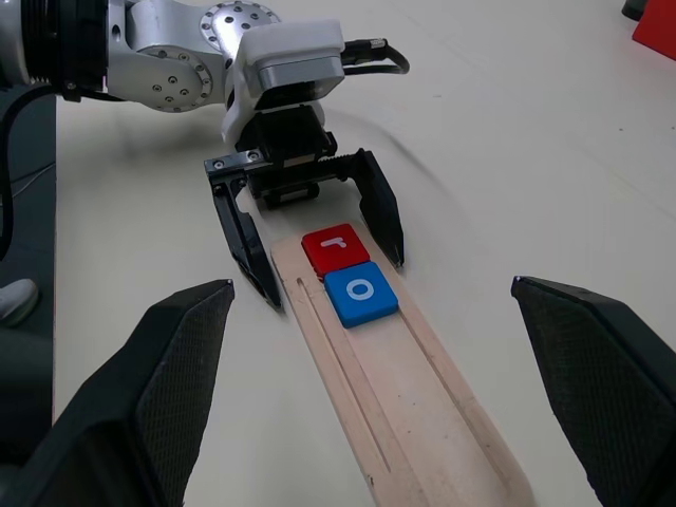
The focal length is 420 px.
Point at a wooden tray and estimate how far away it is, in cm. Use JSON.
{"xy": [428, 448], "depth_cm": 18.4}
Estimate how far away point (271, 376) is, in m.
0.206
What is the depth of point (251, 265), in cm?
22.1
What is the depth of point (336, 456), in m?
0.184
